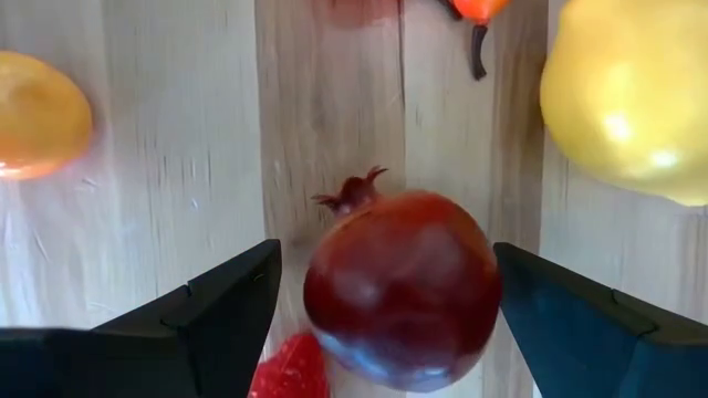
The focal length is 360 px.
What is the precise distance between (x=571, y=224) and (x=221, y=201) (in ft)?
0.365

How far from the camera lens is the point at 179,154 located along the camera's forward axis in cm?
10.7

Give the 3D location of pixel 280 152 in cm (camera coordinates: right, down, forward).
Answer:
(-2.3, -1.5, 10.9)

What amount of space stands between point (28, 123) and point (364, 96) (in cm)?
8.5

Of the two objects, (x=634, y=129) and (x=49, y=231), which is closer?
(x=634, y=129)

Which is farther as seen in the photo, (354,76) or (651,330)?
(354,76)

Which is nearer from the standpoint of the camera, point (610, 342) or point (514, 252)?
point (610, 342)

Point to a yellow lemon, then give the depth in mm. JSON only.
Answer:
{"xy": [631, 93], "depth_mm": 77}

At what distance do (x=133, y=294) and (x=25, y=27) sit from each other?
3.27 inches

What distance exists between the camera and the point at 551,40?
108 mm

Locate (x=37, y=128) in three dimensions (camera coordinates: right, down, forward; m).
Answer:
(-0.077, -0.018, 0.086)

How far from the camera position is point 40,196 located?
10.6cm

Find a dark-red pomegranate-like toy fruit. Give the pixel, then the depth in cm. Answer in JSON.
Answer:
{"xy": [401, 290], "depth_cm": 7.3}

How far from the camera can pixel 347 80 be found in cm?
10.7

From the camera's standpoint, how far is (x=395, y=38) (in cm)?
10.7

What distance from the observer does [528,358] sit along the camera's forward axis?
8.8 centimetres

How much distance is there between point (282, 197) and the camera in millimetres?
110

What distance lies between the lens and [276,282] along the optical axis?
0.101 m
